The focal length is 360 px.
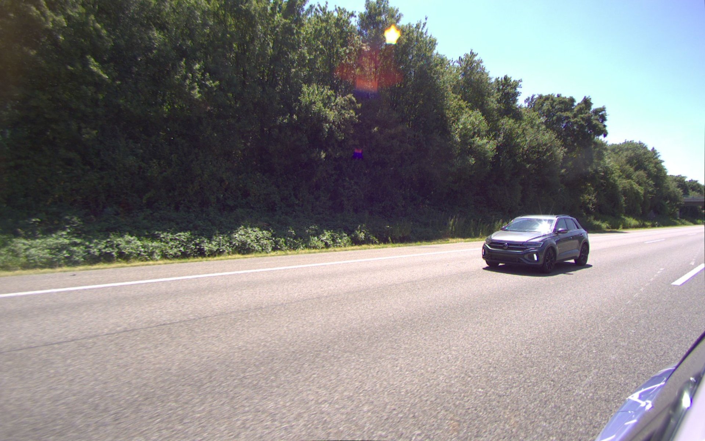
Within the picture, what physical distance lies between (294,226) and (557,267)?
38.7 ft

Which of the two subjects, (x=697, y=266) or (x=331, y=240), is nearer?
(x=697, y=266)

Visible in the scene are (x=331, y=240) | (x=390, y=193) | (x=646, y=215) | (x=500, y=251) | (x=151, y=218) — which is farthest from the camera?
(x=646, y=215)

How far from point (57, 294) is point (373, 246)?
1242cm

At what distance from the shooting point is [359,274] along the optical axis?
9147 millimetres

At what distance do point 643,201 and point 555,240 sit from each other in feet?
252

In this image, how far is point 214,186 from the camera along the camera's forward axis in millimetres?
17417

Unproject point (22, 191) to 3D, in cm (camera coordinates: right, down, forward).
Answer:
(-1161, -85, 1302)

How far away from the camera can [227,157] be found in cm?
1896

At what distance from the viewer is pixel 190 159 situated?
16936 millimetres

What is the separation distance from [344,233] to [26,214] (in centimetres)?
1259

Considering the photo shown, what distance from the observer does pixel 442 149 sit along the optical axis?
2830cm

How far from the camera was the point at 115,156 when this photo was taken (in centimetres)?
1430

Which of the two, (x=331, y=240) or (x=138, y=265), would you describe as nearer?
(x=138, y=265)

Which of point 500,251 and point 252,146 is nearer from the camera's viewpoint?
point 500,251

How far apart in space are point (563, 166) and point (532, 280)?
36.7 metres

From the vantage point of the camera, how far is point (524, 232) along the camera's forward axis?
10.4 m

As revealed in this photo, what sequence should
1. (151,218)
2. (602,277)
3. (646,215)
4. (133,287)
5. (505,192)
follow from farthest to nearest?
(646,215) → (505,192) → (151,218) → (602,277) → (133,287)

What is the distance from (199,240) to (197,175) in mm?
3921

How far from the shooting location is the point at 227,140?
62.0 feet

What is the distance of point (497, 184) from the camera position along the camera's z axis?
33.9 meters

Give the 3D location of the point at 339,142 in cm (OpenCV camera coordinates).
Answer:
(-54, -450, 2300)

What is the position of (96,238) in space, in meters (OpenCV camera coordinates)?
(-8.51, 0.73, 12.35)
